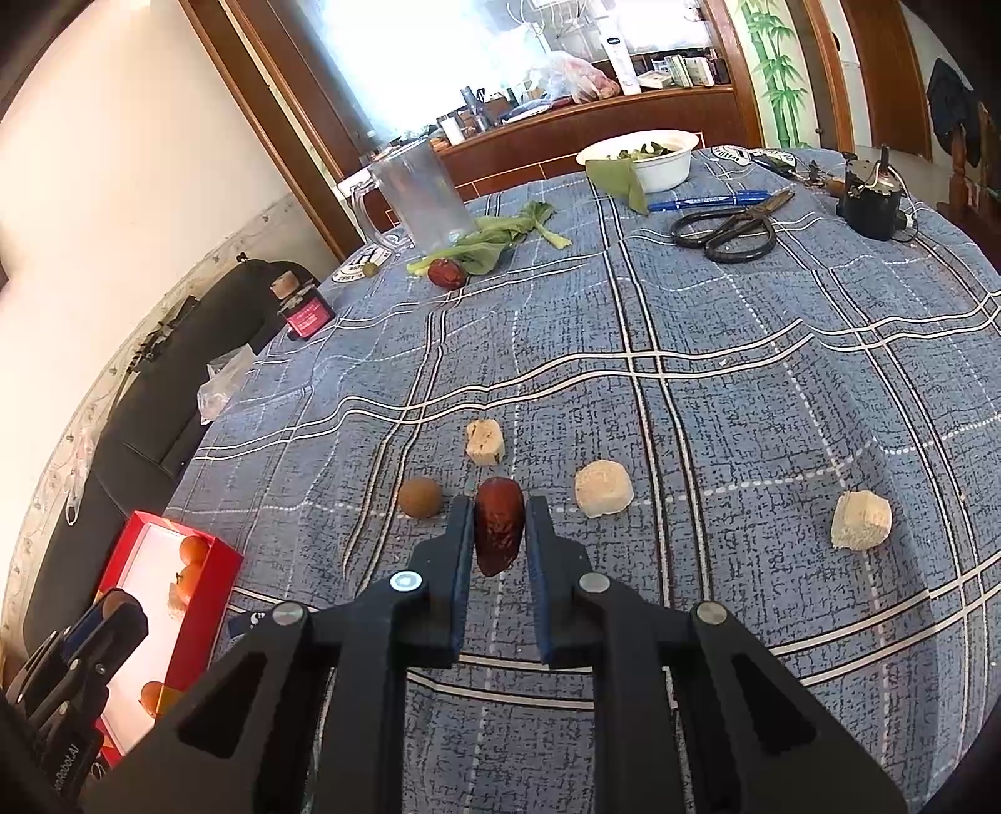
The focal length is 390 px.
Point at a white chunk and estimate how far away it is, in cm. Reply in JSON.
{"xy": [602, 487], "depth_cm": 15.3}
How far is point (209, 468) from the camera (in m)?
0.350
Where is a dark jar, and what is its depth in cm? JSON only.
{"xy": [304, 306], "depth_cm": 43.1}
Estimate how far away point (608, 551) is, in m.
0.145
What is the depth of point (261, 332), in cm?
110.4
